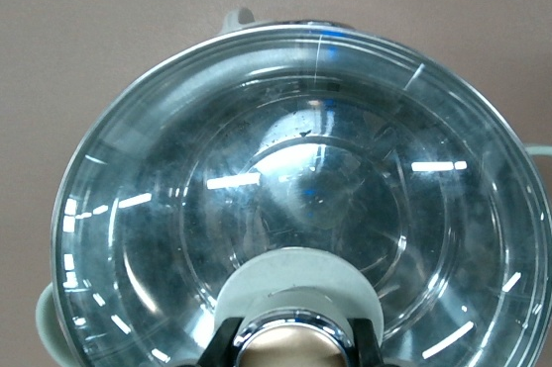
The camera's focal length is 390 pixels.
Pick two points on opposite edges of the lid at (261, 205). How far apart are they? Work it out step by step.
True size: about 23.7 cm
Endpoints: (57, 199), (550, 215)
Size in the image = sqrt((550 - 57)^2 + (215 - 199)^2) = 493 px
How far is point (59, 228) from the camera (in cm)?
18.3
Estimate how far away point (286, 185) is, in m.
0.216
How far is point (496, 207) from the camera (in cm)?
19.7
